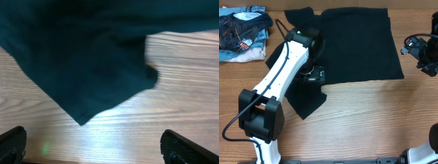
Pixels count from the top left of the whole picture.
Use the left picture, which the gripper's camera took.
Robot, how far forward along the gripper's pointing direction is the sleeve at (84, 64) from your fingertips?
12.0 centimeters along the approach axis.
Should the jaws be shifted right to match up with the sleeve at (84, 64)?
nope
